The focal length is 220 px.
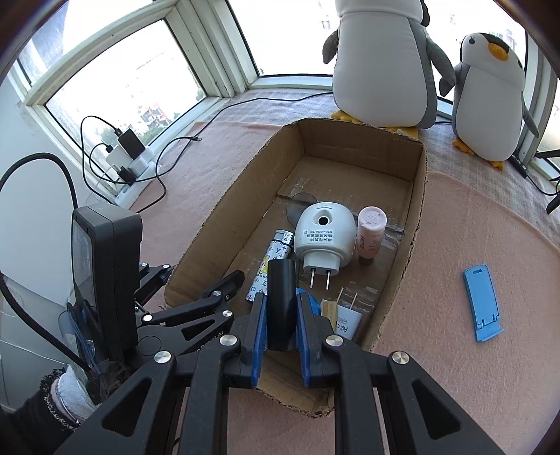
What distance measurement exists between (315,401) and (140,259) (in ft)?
1.030

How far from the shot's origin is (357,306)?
0.181 metres

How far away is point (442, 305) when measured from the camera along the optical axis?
158mm

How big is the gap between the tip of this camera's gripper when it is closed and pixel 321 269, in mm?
52

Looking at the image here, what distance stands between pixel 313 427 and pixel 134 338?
0.538ft

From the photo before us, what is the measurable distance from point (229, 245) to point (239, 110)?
0.388 m

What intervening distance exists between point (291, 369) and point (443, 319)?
0.490ft

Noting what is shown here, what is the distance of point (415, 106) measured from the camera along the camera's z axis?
22.2 centimetres

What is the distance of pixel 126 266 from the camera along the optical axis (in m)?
0.089

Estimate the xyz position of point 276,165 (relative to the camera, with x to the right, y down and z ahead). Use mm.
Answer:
(-5, -94, 251)

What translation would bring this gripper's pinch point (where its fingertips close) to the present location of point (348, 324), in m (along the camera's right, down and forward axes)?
(0.050, 0.025, 0.021)

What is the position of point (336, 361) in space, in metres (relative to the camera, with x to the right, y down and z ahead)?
(0.020, 0.043, 0.070)

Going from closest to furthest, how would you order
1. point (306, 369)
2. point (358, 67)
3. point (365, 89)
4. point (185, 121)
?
point (306, 369) → point (358, 67) → point (365, 89) → point (185, 121)

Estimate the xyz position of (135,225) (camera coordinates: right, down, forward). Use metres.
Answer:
(-0.072, -0.009, 0.090)

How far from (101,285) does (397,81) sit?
1.211 ft

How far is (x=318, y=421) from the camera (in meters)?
0.142

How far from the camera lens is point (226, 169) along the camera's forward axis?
1.076 ft

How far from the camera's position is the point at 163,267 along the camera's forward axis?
0.199m

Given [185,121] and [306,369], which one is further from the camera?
[185,121]

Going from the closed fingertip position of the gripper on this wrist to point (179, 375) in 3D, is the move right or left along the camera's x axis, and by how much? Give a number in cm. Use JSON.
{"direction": "left", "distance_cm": 3.8}

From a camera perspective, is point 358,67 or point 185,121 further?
point 185,121

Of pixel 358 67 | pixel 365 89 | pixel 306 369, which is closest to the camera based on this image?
pixel 306 369

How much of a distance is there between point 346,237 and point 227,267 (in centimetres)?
13.4

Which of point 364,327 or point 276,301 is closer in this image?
point 276,301

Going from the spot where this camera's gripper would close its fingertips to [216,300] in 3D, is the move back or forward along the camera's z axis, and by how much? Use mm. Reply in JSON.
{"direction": "forward", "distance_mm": 35}

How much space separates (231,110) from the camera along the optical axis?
45.3 cm

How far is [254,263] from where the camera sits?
0.229m
